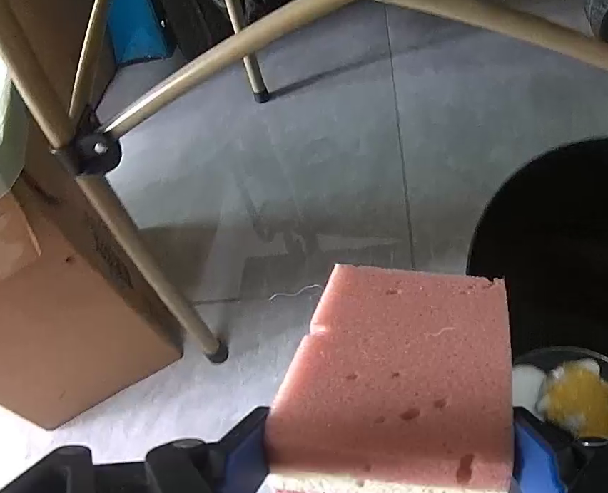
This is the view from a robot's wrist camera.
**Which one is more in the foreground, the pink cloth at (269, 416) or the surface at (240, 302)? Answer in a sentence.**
There isn't a pink cloth in this view.

**Is a pink sponge visible?**
Yes

**Is the camera more than 20 cm away from the surface at (168, 356)?**
Yes

**Report the depth value at the surface at (19, 259). Use centimetres. Answer in a sentence.**
Its depth is about 35.8 cm.

